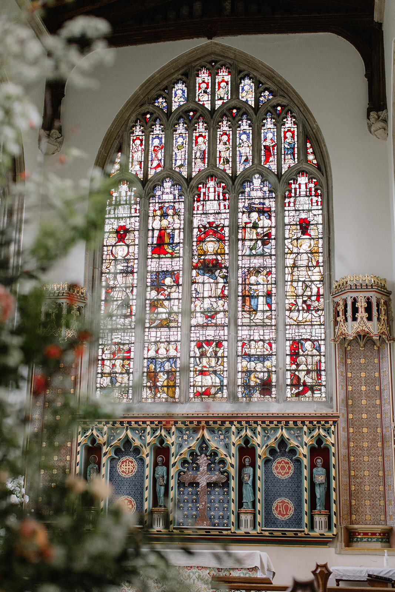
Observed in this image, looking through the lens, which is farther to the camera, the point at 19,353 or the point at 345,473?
the point at 345,473

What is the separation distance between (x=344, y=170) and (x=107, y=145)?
360 cm

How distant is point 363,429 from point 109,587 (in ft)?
26.9

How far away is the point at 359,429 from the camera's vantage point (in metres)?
9.02

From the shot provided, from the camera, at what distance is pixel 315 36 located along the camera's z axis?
35.1 feet

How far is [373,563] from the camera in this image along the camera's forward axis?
842cm

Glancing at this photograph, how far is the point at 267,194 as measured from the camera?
10617mm

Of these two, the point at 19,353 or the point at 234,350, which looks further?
the point at 234,350

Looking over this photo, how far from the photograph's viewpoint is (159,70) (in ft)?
36.4

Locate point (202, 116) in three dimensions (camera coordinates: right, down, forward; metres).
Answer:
(0.07, -2.78, 11.10)

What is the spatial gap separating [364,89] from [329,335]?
361 centimetres

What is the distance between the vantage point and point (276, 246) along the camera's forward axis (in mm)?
10273

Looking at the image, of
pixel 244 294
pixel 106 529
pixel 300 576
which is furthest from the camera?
pixel 244 294

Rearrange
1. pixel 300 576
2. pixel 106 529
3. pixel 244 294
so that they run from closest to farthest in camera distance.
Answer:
pixel 106 529, pixel 300 576, pixel 244 294

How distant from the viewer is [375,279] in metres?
9.14

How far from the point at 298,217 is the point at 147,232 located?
2.24 metres

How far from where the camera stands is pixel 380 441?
8922 mm

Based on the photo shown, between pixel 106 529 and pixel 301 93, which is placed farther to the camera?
pixel 301 93

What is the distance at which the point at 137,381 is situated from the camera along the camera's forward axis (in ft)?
4.51

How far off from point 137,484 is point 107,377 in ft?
5.56

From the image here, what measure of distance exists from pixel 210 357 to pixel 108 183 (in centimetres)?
874

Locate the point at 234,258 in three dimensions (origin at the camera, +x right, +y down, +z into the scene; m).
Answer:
(0.53, -0.54, 10.30)

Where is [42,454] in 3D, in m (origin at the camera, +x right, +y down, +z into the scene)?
(-0.26, 0.26, 1.19)
